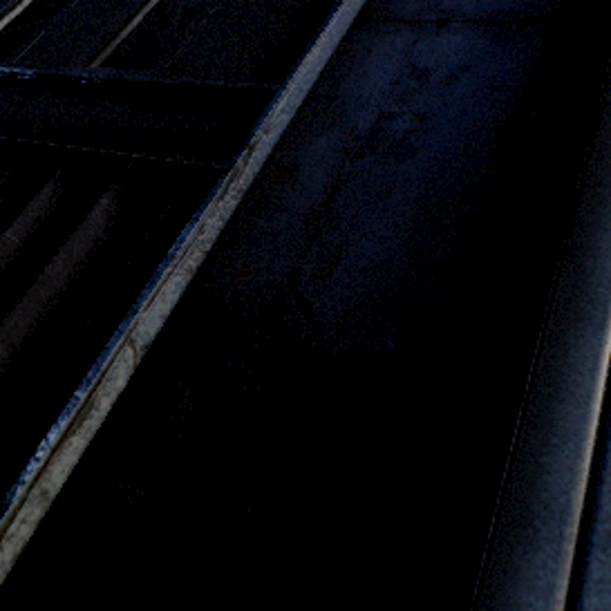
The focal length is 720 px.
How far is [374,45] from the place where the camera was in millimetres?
4578

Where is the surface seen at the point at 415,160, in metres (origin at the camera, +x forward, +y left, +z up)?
(3.86, -0.60, 0.81)

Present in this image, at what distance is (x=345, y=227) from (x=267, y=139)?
2.74ft

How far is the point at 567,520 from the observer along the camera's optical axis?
2695 millimetres

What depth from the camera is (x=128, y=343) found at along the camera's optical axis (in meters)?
3.44

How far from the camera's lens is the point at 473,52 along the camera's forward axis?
4270mm

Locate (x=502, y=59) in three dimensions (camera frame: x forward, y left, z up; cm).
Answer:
(416, -119, 149)

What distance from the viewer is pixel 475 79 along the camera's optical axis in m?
4.12

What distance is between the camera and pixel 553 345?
121 inches

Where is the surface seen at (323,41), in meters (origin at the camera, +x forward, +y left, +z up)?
(4.50, -0.12, 1.75)

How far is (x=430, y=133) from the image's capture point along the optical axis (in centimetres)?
395

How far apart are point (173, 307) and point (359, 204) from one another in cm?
110

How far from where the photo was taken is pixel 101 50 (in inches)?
207

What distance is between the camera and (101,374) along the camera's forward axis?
3324mm
